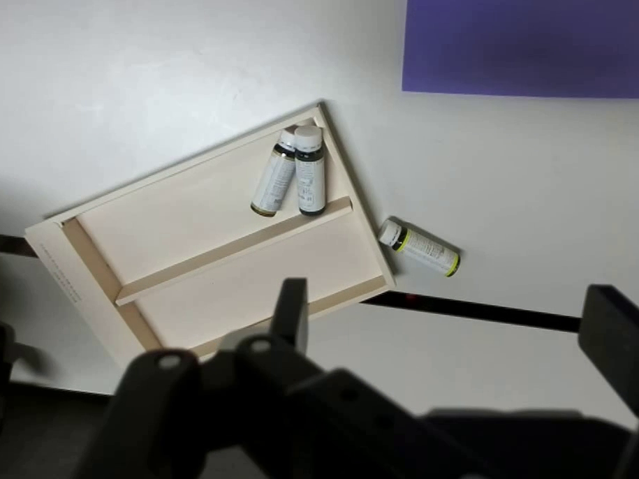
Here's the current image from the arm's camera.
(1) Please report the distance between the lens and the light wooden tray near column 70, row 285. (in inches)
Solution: Estimated at 19.1 in.
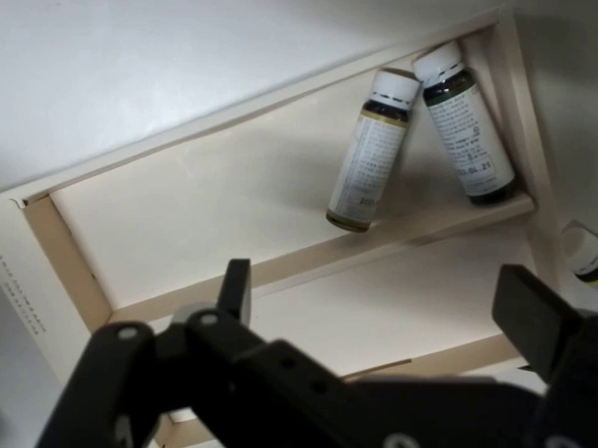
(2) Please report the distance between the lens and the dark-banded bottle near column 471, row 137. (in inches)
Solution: Estimated at 8.4 in.
